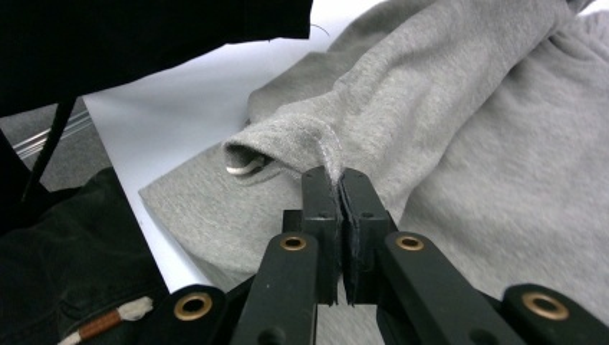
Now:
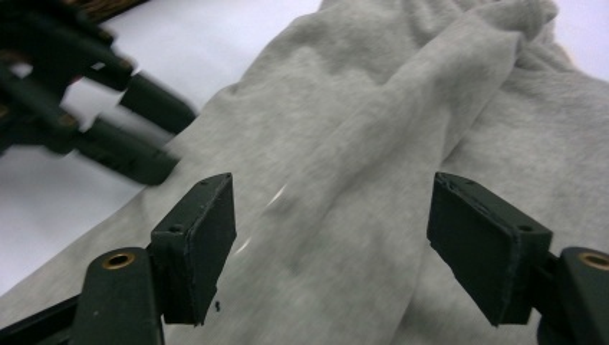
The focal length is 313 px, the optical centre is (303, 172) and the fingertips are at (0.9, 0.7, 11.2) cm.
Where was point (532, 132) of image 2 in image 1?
[573, 111]
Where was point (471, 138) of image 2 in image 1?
[517, 111]
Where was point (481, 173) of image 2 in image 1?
[522, 138]
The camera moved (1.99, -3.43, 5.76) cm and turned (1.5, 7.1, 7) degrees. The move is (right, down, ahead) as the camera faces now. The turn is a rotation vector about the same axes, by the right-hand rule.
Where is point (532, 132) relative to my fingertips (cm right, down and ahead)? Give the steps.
Match in image 1: (573, 111)
Lens distortion: small
Without the rotation = (573, 111) rotated by (-1.5, -7.1, -7) degrees = (503, 97)
Disparity in y = 97 - 132 = -35 px
Pixels from centre = 97 - 172 = -75 px
Depth = (focal length * move down - pixels from centre * move ahead) / disparity = (313 * (-3.43) - (-75) * 5.76) / (-35) = (-1073.59 - (-432)) / (-35) = -641.59 / (-35) = 18.3 cm
Right of the camera = (x - centre x) * depth / focal length = (532 - 303) * 18.3 / 313 = 13.4 cm
Down from the camera = (y - centre y) * depth / focal length = (132 - 172) * 18.3 / 313 = -2.3 cm
Offset = (right, down, depth) - fingertips = (13.4, -2.3, 18.3) - (0.9, 0.7, 11.2) = (12.5, -3.0, 7.1) cm
Is that point where the fingertips would close? no
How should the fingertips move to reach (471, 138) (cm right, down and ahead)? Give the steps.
Match in image 1: (517, 111)
Lens distortion: small
Without the rotation = (517, 111) rotated by (-1.5, -7.1, -7) degrees = (456, 102)
Disparity in y = 102 - 138 = -36 px
Pixels from centre = 102 - 172 = -70 px
Depth = (focal length * move down - pixels from centre * move ahead) / disparity = (313 * (-3.43) - (-70) * 5.76) / (-36) = (-1073.59 - (-403.2)) / (-36) = -670.39 / (-36) = 18.6 cm
Right of the camera = (x - centre x) * depth / focal length = (471 - 303) * 18.6 / 313 = 10.0 cm
Down from the camera = (y - centre y) * depth / focal length = (138 - 172) * 18.6 / 313 = -2.0 cm
Offset = (right, down, depth) - fingertips = (10.0, -2.0, 18.6) - (0.9, 0.7, 11.2) = (9.1, -2.7, 7.4) cm
Is that point where the fingertips would close? no
